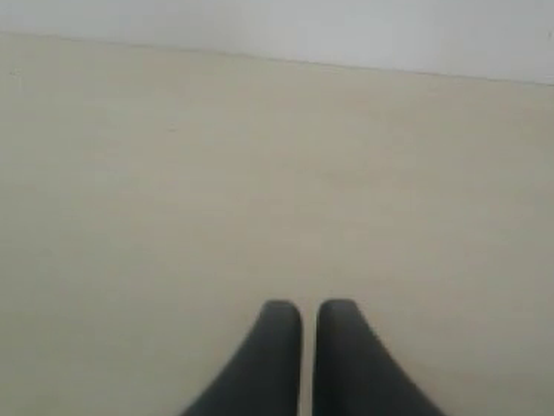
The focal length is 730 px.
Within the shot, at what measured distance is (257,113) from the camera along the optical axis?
600 mm

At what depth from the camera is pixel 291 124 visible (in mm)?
580

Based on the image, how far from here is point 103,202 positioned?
19.10 inches

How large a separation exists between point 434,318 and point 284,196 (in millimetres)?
146

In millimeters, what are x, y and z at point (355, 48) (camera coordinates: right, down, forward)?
(73, -148, 672)

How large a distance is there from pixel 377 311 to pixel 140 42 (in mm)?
442

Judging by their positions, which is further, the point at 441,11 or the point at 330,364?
the point at 441,11

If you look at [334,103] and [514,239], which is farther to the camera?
[334,103]

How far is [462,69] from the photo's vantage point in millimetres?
658

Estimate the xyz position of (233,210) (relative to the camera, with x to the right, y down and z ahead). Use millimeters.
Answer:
(-28, 1, 473)

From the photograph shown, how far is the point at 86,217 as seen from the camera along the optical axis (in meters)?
0.47

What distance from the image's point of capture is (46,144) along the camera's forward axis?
0.56 meters

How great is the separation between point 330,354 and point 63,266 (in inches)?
13.94

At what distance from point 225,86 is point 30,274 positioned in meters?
0.28

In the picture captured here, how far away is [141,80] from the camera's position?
2.169ft

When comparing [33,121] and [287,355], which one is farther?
[33,121]

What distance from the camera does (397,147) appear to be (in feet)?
1.78

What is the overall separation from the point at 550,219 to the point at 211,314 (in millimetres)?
225

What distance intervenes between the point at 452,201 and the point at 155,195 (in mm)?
197

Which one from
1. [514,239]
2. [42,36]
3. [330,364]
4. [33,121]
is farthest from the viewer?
[42,36]

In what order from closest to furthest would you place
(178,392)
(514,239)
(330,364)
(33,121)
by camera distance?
(330,364) < (178,392) < (514,239) < (33,121)

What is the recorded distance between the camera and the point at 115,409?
1.102 feet

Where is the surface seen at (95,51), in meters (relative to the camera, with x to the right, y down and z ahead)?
(-0.176, -0.153, 0.723)
